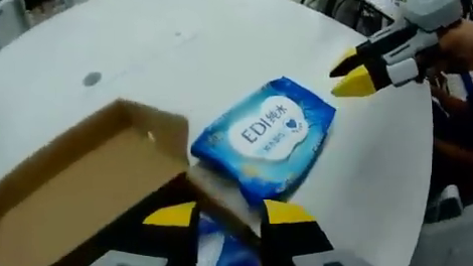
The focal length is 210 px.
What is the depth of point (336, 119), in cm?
31.9
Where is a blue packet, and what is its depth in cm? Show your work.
Position in the image: (266, 141)
Edges: (234, 105), (308, 170)
Apparent size = √((308 - 234)² + (170 - 105)²) = 98 px
True size ≈ 11.7 cm
Distance = focal length × true size / apparent size = 210 × 11.7 / 98 = 25.1 cm
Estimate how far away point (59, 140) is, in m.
0.198
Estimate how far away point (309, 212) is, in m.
0.218
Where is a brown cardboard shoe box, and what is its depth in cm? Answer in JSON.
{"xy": [66, 231], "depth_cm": 11.1}
